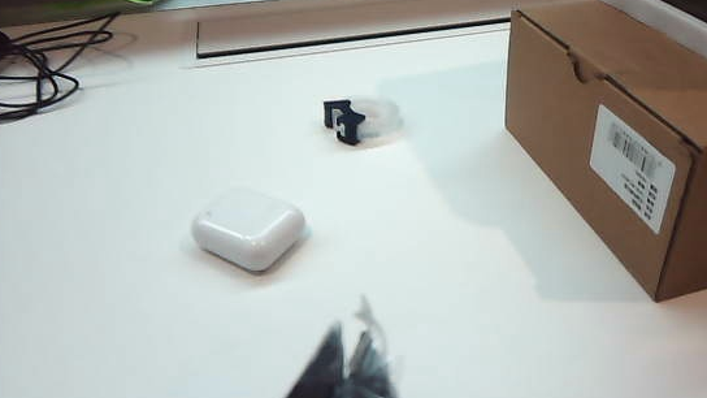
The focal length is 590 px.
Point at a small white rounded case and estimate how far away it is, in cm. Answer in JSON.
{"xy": [247, 228], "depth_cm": 31.1}
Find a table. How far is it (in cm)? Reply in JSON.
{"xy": [502, 350], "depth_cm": 26.7}
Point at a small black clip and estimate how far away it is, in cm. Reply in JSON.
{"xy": [347, 120], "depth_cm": 40.7}
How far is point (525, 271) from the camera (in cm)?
30.7
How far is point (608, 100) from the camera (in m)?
0.297
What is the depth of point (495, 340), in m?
0.271
